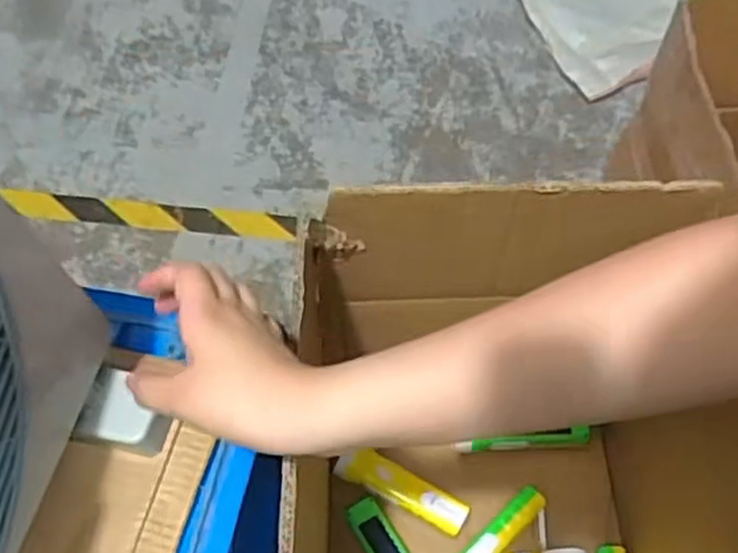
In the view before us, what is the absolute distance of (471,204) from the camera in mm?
641

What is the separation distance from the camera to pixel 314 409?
40.5cm

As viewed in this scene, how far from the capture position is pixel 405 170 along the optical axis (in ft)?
4.113

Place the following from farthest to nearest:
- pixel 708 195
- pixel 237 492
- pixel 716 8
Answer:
pixel 716 8, pixel 708 195, pixel 237 492

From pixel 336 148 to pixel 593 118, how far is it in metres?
0.419

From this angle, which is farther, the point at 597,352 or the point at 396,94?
the point at 396,94

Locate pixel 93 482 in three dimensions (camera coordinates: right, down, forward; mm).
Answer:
(-171, 128, 494)

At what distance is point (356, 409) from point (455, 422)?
0.050 meters

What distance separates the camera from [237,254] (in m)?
1.183

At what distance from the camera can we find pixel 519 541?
3.046 feet

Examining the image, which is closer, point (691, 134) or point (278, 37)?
point (691, 134)

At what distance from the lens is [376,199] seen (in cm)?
63.2

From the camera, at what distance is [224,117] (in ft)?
4.363

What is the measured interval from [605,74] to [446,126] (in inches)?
11.44

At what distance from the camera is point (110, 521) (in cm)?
48.2

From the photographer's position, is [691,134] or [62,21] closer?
[691,134]

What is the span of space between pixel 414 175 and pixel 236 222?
0.286 metres

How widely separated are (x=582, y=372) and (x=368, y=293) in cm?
40.3

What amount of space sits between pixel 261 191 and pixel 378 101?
0.853 ft

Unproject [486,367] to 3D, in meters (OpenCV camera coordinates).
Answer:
(0.057, 0.044, 0.387)

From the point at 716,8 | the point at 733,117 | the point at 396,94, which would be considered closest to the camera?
the point at 716,8

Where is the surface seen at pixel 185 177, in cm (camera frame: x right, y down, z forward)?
(-28.7, -15.4, 126.6)

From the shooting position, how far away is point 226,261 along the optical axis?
46.62 inches
